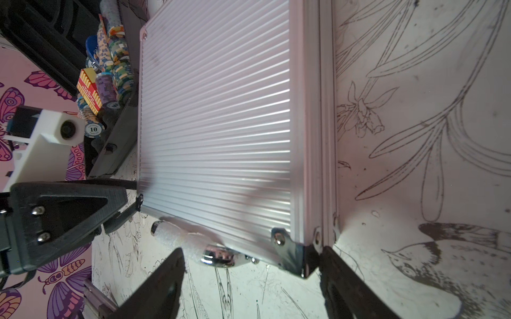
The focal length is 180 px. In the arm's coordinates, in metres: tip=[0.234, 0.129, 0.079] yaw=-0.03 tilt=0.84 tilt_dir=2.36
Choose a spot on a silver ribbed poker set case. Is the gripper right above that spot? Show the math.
Silver ribbed poker set case: pixel (237, 115)
Where the gripper would land: (263, 251)
Gap right in the image ≈ -0.020 m
Gap up in the image ≈ 0.077 m
Image right, in the arm's axes = (cos(yaw), sin(yaw)) = (cos(-0.03), sin(-0.03)) = (1.000, -0.030)
Image up, in the arm's axes = (-sin(yaw), cos(yaw)) = (0.030, 1.000)
Move = gap right × image right + gap up × image up = -0.020 × (1.000, -0.030) + 0.077 × (0.030, 1.000) = (-0.018, 0.078) m
New position = tip + move = (0.234, 0.129) + (-0.018, 0.078) = (0.216, 0.207) m
Distance to move = √((-0.018)² + 0.078²) = 0.080 m
Lined up (within 0.02 m)? 0.080 ≥ 0.02, so no
